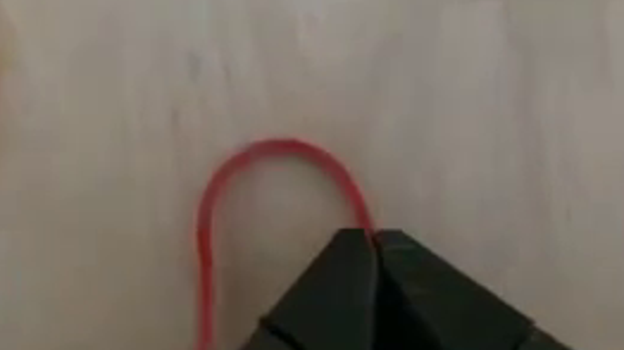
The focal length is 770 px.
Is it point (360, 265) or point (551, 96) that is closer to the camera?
point (360, 265)

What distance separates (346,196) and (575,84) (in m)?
0.04

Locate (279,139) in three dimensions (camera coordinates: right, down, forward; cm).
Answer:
(-0.5, -0.5, 11.0)

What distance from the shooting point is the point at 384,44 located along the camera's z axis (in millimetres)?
112

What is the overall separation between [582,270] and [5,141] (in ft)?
0.28

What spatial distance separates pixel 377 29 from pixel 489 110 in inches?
0.79

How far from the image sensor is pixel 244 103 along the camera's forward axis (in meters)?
0.11

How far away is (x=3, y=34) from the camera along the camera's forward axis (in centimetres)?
10.8

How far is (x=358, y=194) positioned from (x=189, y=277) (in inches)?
1.04

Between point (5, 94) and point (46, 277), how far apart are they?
0.03 m

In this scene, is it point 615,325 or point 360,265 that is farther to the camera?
point 615,325

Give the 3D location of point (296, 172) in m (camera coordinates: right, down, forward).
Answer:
(-0.002, 0.000, 0.110)

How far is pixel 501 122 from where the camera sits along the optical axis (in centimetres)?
11.3

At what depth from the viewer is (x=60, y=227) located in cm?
10.8

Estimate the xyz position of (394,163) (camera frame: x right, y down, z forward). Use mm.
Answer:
(12, -2, 111)

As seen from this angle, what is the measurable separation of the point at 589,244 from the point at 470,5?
0.04 metres

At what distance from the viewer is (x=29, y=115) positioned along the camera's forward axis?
4.25 inches

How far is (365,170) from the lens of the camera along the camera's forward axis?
0.11 metres

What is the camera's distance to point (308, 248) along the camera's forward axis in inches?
4.33

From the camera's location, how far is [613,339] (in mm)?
113
